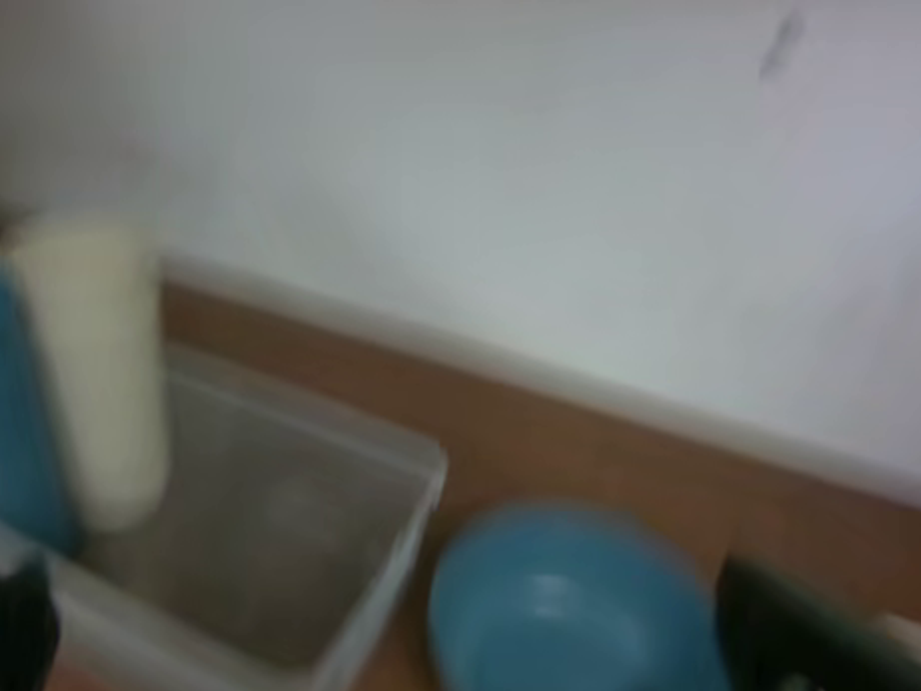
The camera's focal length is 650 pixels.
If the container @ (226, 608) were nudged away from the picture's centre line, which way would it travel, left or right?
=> left
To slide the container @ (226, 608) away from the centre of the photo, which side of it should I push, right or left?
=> right
